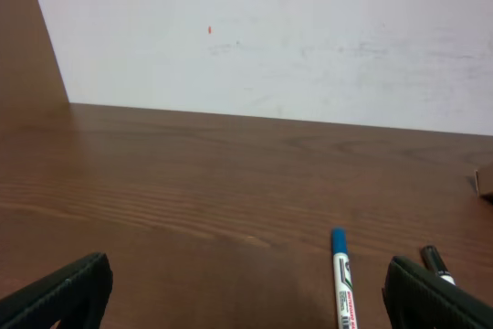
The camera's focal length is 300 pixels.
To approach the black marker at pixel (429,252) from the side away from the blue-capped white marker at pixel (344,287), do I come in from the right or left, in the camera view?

right

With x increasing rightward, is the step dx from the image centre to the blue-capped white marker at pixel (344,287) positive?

yes

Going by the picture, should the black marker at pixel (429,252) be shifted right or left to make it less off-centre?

left

